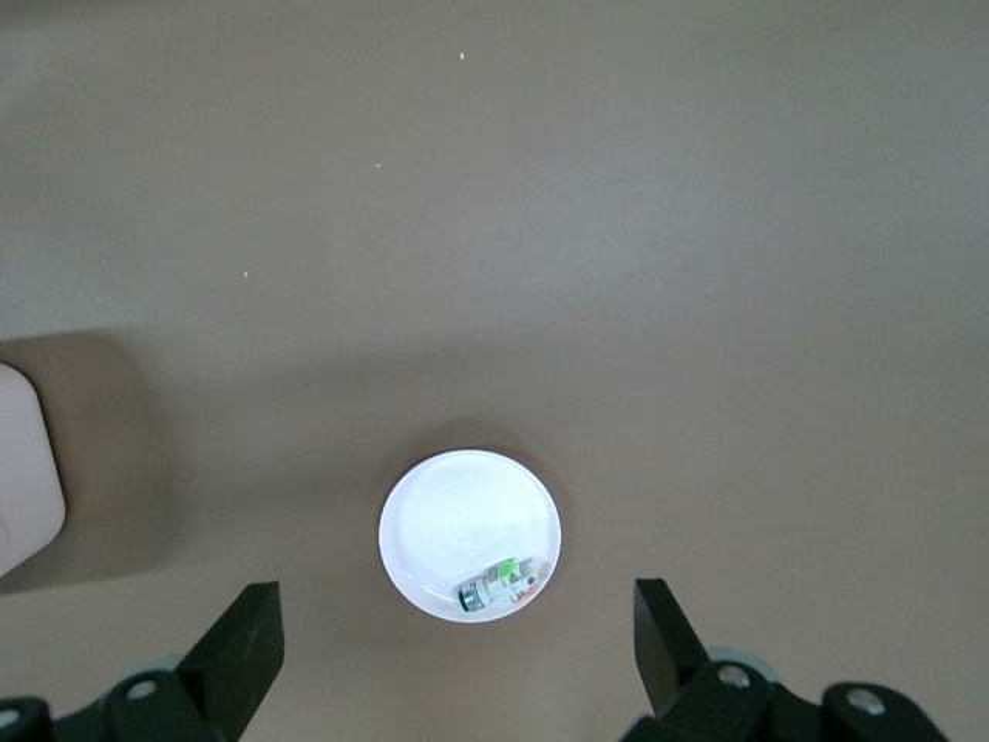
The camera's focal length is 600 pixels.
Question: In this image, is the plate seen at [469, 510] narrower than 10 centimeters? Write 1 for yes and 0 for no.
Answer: 0

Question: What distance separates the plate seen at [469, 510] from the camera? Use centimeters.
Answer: 61.5

